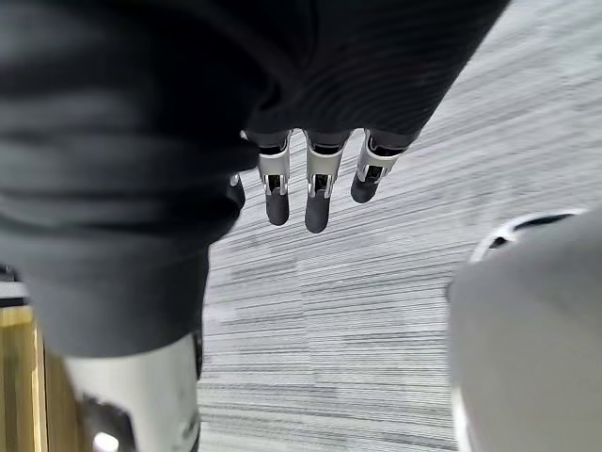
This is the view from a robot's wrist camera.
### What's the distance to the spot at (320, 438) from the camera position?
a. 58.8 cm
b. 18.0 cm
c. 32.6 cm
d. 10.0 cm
a

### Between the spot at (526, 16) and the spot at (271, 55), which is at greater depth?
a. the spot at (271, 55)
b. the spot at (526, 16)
b

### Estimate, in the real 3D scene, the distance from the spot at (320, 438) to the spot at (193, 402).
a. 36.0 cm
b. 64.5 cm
b

